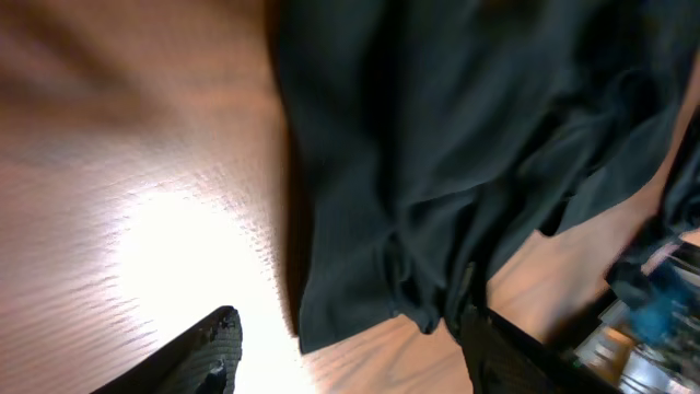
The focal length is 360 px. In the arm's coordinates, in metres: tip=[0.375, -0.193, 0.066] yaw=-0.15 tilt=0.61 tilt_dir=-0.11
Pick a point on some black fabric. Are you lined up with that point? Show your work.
Black fabric: pixel (482, 111)
Where the gripper would land if it went straight down: (248, 214)
Offset right in the image ≈ 0.138 m
Offset up in the image ≈ 0.031 m
Image right, in the arm's axes = (cos(yaw), sin(yaw)) = (cos(-0.15), sin(-0.15)) = (0.989, -0.149)
Image up, in the arm's axes = (-sin(yaw), cos(yaw)) = (0.149, 0.989)
Move = offset right × image right + offset up × image up = 0.138 × (0.989, -0.149) + 0.031 × (0.149, 0.989) = (0.141, 0.010) m
Goal = tip + move = (0.375, -0.193) + (0.141, 0.010) = (0.516, -0.183) m
Distance to move = √(0.141² + 0.010²) = 0.141 m
Lined up (within 0.02 m)? 0.141 ≥ 0.02, so no
